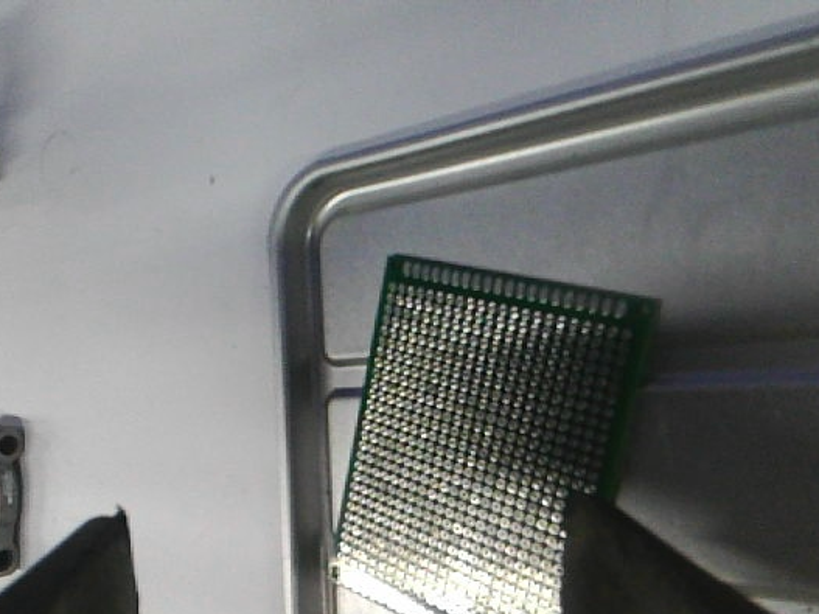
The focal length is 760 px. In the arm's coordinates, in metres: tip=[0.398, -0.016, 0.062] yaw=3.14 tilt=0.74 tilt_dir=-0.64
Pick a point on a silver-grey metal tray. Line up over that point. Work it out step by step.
Silver-grey metal tray: pixel (676, 185)
Going straight down, the gripper lands at: (500, 517)
Offset right in the image ≈ 0.036 m
Offset up in the image ≈ 0.063 m
Image right, in the arm's axes = (cos(yaw), sin(yaw)) = (cos(3.14), sin(3.14)) = (-1.000, 0.002)
Image up, in the arm's axes = (-sin(yaw), cos(yaw)) = (-0.002, -1.000)
Move = offset right * image right + offset up * image up = 0.036 * (-1.000, 0.002) + 0.063 * (-0.002, -1.000) = (-0.036, -0.063) m
Goal = tip + move = (0.398, -0.016) + (-0.036, -0.063) = (0.362, -0.079) m
Length of the move = sqrt((-0.036)^2 + (-0.063)^2) = 0.073 m
Lined up to begin with (within 0.02 m)? 0.073 >= 0.02, so no
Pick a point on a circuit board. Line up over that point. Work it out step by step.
Circuit board: pixel (504, 376)
Going straight down, the gripper lands at: (500, 517)
Offset right in the image ≈ 0.002 m
Offset up in the image ≈ 0.029 m
Image right, in the arm's axes = (cos(yaw), sin(yaw)) = (cos(3.14), sin(3.14)) = (-1.000, 0.002)
Image up, in the arm's axes = (-sin(yaw), cos(yaw)) = (-0.002, -1.000)
Move = offset right * image right + offset up * image up = 0.002 * (-1.000, 0.002) + 0.029 * (-0.002, -1.000) = (-0.002, -0.029) m
Goal = tip + move = (0.398, -0.016) + (-0.002, -0.029) = (0.396, -0.045) m
Length of the move = sqrt((-0.002)^2 + (-0.029)^2) = 0.029 m
Lined up to begin with (within 0.02 m)? 0.029 >= 0.02, so no
